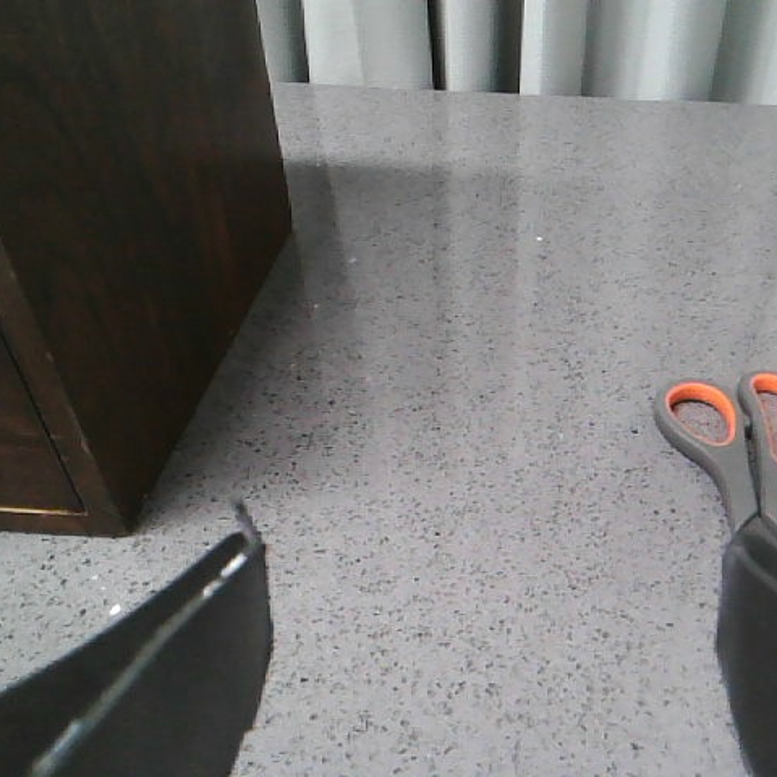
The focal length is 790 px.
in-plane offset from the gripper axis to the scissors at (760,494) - Right by 11 cm / down by 10 cm
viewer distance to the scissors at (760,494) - 34 cm
